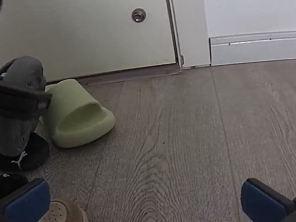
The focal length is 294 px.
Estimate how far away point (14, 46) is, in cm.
64.7
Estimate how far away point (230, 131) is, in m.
0.45
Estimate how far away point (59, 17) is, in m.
0.60
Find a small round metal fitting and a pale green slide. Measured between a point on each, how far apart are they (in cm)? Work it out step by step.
Small round metal fitting: at (139, 15), depth ~ 59.1 cm
Pale green slide: at (80, 115), depth ~ 48.8 cm
Offset in the image plane ~ 22.8 cm
Depth offset = 59.1 - 48.8 = 10.3 cm
Distance = sqrt(offset in the image plane**2 + depth offset**2) = sqrt(22.8**2 + 10.3**2) = 25.0 cm
